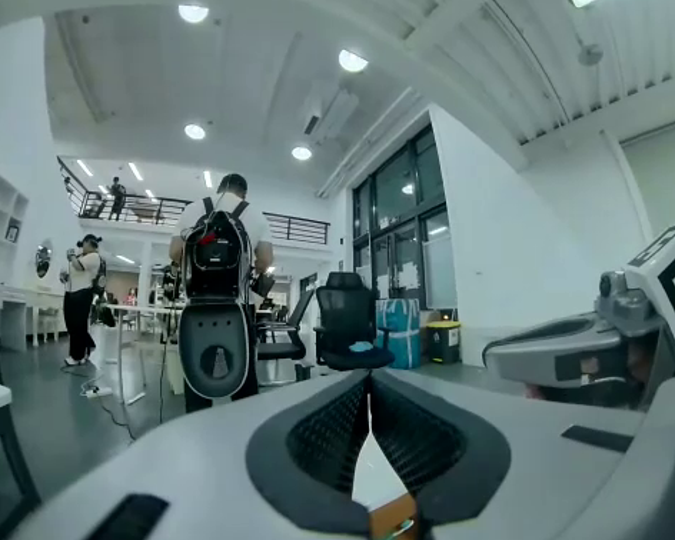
From where the picture was taken, point 528,100 is about 1.24 meters away.
How much farther point 382,83 is than point 521,102 from the camera: 2.31 meters.
In this image, the depth of point 203,179 is roughly 6.00 meters.
